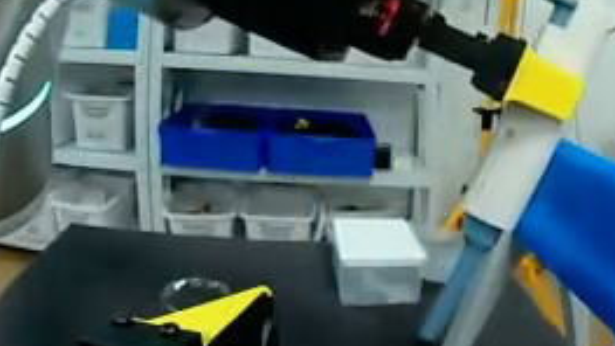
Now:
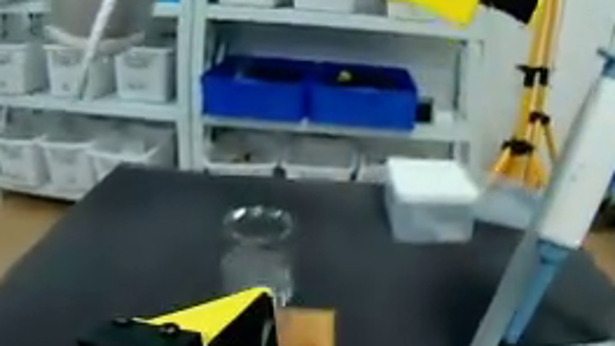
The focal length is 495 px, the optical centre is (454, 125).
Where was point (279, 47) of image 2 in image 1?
[236, 95]
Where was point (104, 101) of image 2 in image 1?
[64, 150]
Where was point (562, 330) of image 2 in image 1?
out of view
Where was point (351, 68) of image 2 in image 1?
[309, 115]
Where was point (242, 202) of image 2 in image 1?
[190, 264]
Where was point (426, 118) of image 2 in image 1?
[385, 164]
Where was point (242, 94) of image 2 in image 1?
[199, 144]
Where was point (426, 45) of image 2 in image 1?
[383, 90]
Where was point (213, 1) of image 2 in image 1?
[170, 49]
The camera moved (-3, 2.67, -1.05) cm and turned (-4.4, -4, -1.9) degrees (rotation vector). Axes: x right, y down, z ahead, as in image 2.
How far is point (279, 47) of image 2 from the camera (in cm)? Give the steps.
Match in image 1: (236, 95)
Lens distortion: too large to triangulate
Depth ≈ 228.3 cm
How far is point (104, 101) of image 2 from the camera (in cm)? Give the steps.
Match in image 1: (64, 150)
Lens distortion: too large to triangulate
Depth ≈ 170.8 cm
